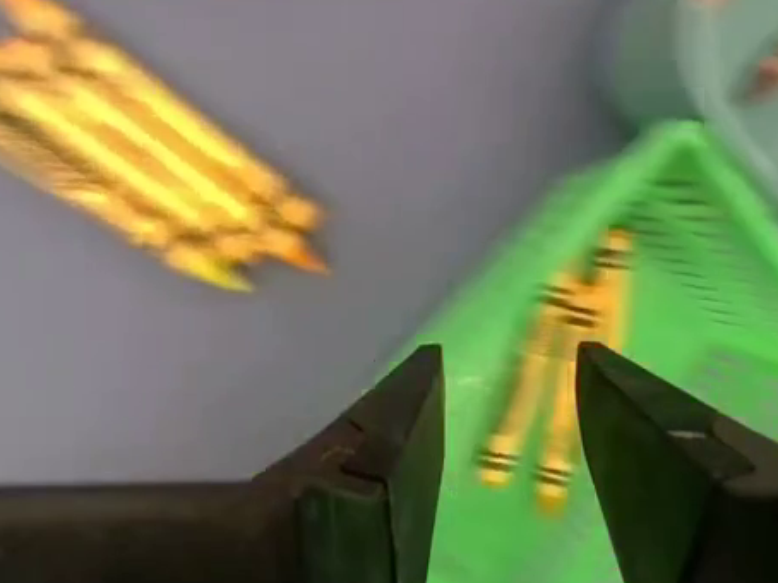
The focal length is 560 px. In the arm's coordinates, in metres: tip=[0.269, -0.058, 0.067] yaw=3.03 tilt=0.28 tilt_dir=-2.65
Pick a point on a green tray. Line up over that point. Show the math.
Green tray: pixel (715, 321)
Going straight down, the gripper lands at: (466, 327)
Error right in the image: about 0.100 m
Error up in the image: about -0.014 m
Image right, in the arm's axes = (cos(yaw), sin(yaw)) = (cos(3.03), sin(3.03)) = (-0.994, 0.111)
Image up, in the arm's axes = (-sin(yaw), cos(yaw)) = (-0.111, -0.994)
Move = error right * image right + error up * image up = 0.100 * (-0.994, 0.111) + (-0.014) * (-0.111, -0.994) = (-0.098, 0.025) m
Target = tip + move = (0.269, -0.058) + (-0.098, 0.025) = (0.171, -0.033) m
Distance to move = sqrt((-0.098)^2 + 0.025^2) = 0.101 m
Lined up to begin with (within 0.02 m)? 0.101 >= 0.02, so no
